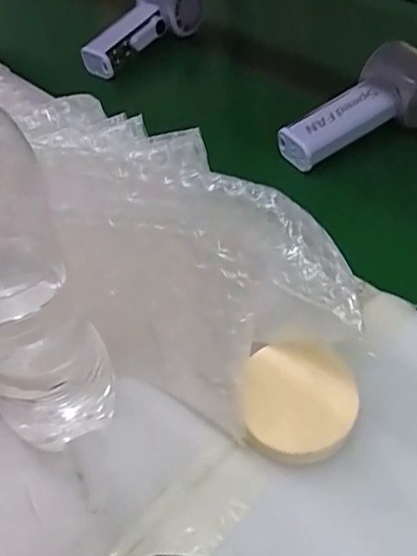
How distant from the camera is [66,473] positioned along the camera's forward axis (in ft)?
0.993

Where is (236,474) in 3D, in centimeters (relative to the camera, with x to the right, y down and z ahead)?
(1.5, 10.3, 29.5)

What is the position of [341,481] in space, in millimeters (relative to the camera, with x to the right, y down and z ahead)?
(69, 105, 292)

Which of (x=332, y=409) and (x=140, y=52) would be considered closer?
(x=332, y=409)

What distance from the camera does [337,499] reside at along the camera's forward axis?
28.7 centimetres

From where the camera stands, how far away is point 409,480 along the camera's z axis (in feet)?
0.960

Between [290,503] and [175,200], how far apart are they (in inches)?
6.41

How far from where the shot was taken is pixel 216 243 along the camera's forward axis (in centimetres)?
24.1

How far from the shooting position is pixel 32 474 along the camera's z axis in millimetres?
302

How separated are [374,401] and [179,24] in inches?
18.70

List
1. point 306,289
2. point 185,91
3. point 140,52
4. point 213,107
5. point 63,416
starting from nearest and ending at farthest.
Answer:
1. point 306,289
2. point 63,416
3. point 140,52
4. point 185,91
5. point 213,107

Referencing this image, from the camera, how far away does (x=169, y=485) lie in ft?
0.973

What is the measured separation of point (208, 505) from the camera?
28.8 cm

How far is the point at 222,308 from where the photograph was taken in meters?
0.249

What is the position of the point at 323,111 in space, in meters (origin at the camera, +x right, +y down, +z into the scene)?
(0.096, -0.138, 0.466)

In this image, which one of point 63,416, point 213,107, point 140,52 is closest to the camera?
point 63,416

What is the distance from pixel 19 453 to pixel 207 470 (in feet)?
0.339

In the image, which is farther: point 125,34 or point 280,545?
point 125,34

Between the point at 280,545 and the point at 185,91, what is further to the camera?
the point at 185,91

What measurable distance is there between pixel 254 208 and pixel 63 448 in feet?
0.551

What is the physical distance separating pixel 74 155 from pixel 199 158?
0.088 metres

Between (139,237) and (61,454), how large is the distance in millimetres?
134

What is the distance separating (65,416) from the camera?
1.020 ft
